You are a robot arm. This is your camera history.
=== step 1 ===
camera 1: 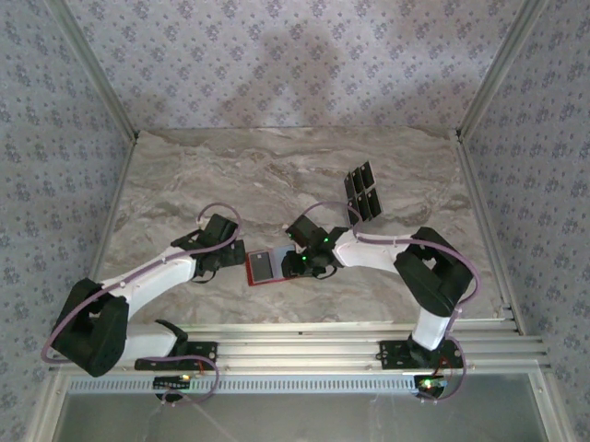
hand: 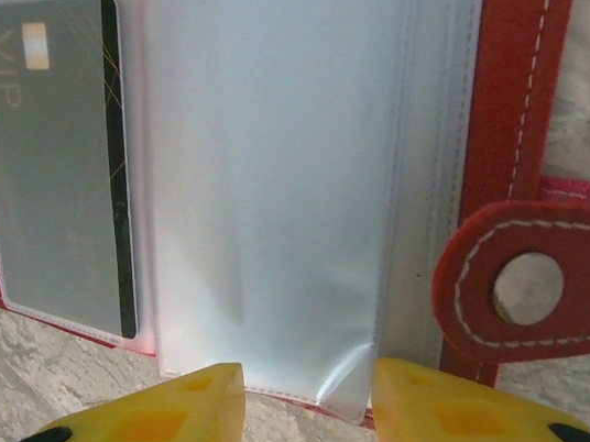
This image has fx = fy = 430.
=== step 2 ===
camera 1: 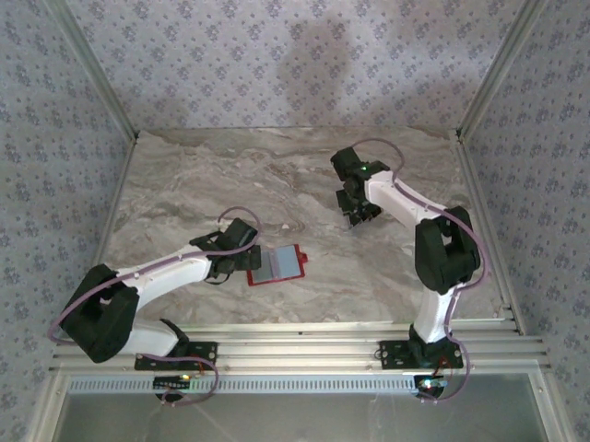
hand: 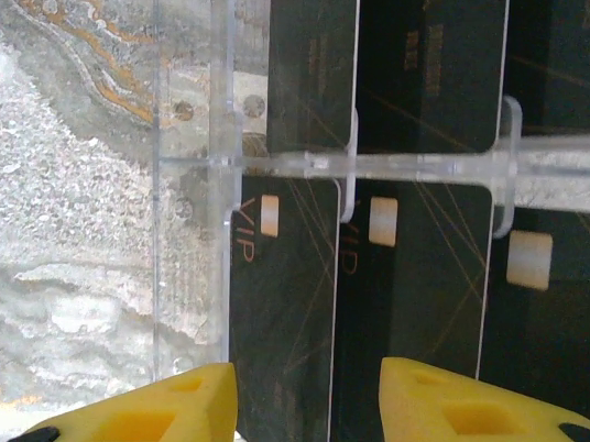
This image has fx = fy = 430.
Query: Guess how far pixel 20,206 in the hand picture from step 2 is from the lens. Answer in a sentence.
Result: From the lens, pixel 20,206 in the hand picture from step 2 is about 156 mm away.
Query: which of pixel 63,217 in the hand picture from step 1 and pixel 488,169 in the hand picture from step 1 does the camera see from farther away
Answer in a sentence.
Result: Between pixel 63,217 in the hand picture from step 1 and pixel 488,169 in the hand picture from step 1, the more distant from the lens is pixel 63,217 in the hand picture from step 1.
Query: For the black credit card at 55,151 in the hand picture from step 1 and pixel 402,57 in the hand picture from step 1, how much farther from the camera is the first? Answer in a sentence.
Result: How much farther the black credit card at 55,151 in the hand picture from step 1 is than pixel 402,57 in the hand picture from step 1 from the camera: 36 mm.
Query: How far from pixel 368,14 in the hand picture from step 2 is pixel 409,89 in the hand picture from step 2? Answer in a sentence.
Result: Going straight from pixel 409,89 in the hand picture from step 2 to pixel 368,14 in the hand picture from step 2 covers 22 mm.
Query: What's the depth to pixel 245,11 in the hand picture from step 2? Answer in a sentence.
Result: The camera is separated from pixel 245,11 in the hand picture from step 2 by 158 mm.
